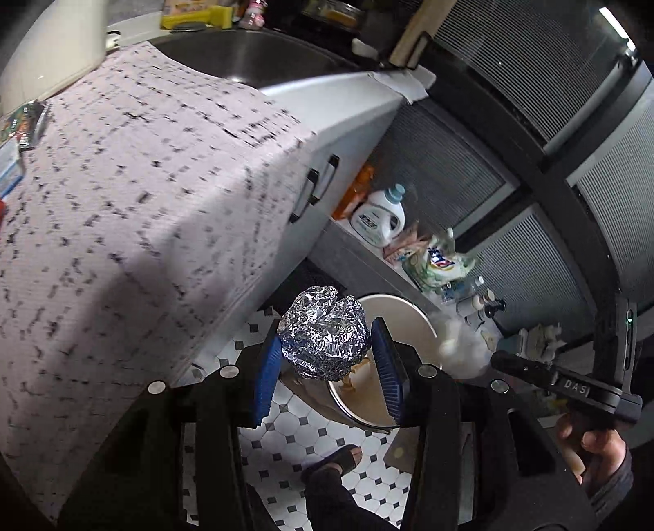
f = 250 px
<question>Let me know the depth of the spot at pixel (150, 266).</question>
<answer>0.126 metres.</answer>
<question>i need the depth for the spot at pixel (410, 172)</question>
<answer>0.762 metres.</answer>
<question>I'd like the distance from the camera to the spot at pixel (460, 284).</question>
<answer>0.857 metres.</answer>
